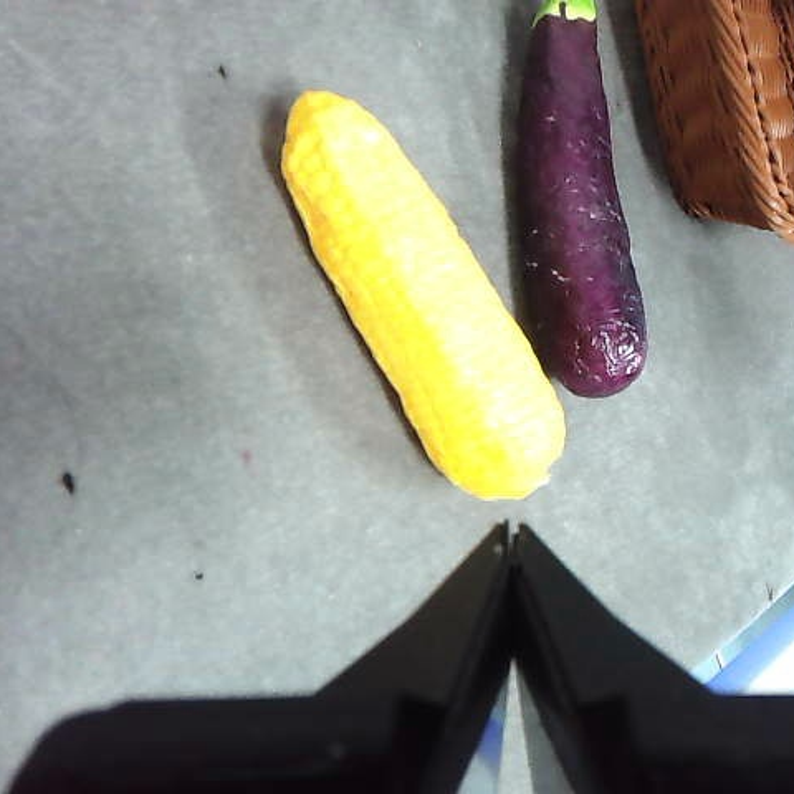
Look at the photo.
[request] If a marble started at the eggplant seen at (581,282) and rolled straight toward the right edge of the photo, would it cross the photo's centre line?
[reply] no
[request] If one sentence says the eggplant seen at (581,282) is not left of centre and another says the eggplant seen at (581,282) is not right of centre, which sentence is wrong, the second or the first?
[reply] the second
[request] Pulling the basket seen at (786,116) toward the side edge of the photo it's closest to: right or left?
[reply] right
